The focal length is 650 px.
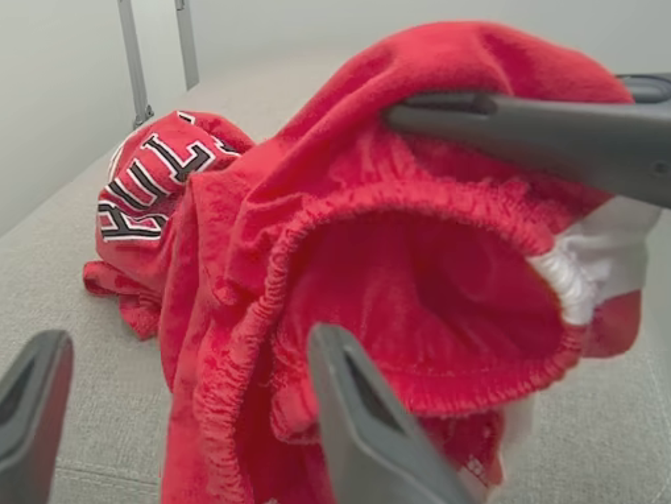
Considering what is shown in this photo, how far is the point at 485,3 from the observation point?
1.264 meters

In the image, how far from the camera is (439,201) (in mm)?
175

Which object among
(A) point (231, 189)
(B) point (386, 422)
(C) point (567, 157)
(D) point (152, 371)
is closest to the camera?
(B) point (386, 422)

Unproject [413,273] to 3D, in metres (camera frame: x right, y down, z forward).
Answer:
(0.022, 0.006, 0.194)

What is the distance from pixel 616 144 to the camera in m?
0.172

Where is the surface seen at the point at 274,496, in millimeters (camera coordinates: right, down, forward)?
(-18, 75, 194)

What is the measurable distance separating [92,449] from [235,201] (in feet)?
0.639

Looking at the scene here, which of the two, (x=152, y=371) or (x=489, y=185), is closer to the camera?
(x=489, y=185)

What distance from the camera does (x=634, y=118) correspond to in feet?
0.557

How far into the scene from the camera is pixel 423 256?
0.640ft

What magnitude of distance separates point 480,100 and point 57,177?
1065 mm

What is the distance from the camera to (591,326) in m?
0.180

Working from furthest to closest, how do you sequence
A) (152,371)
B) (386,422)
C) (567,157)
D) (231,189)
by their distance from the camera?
(152,371), (231,189), (567,157), (386,422)

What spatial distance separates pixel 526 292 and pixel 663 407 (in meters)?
0.219

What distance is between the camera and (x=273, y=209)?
0.191 metres

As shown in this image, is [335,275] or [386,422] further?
[335,275]

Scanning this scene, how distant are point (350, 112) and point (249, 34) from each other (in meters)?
1.279

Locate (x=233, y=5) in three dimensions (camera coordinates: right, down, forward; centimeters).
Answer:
(-21.2, -51.4, 136.4)

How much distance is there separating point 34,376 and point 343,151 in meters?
0.124

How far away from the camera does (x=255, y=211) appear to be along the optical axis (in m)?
0.192

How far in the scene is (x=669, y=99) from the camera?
0.576ft

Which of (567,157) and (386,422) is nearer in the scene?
(386,422)

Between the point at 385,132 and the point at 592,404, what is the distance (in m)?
0.216
